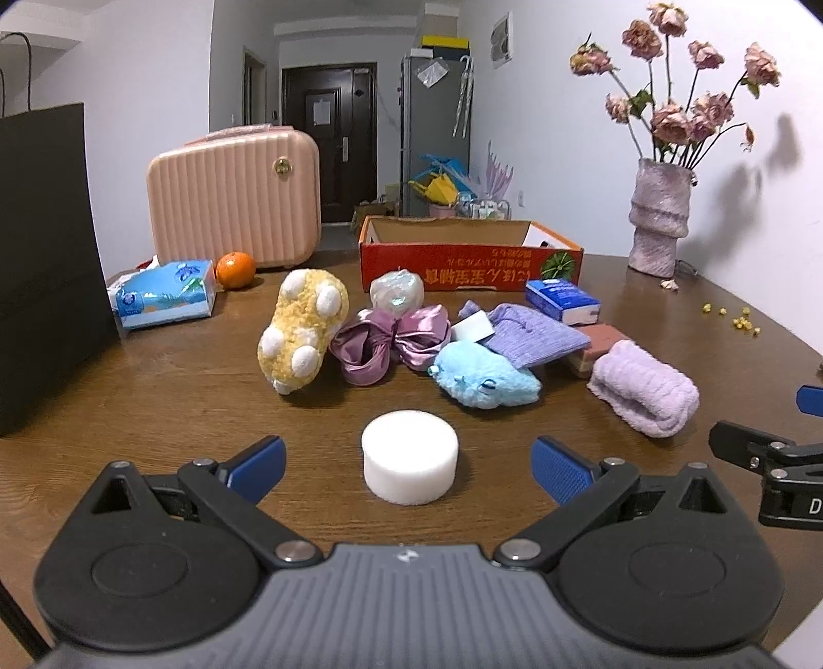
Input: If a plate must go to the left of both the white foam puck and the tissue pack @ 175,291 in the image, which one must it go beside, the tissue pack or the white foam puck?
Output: the tissue pack
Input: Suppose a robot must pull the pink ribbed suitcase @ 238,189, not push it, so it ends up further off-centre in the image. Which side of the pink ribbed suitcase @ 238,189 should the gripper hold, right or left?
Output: left
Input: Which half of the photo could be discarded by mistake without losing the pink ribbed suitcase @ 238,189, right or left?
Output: right
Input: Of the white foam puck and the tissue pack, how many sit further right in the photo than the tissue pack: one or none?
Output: one
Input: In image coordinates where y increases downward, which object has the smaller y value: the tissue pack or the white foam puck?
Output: the tissue pack
